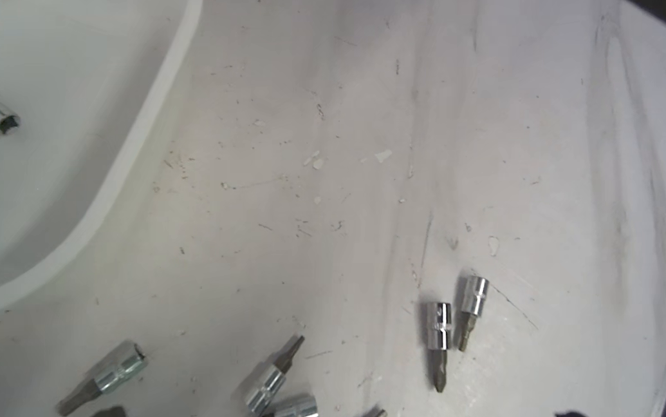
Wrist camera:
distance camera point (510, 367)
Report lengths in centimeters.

21.6 cm

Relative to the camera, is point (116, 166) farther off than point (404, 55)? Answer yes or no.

No

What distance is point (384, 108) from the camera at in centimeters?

24.3 cm

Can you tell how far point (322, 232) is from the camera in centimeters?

21.7 cm

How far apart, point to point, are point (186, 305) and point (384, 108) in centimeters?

14.0 cm

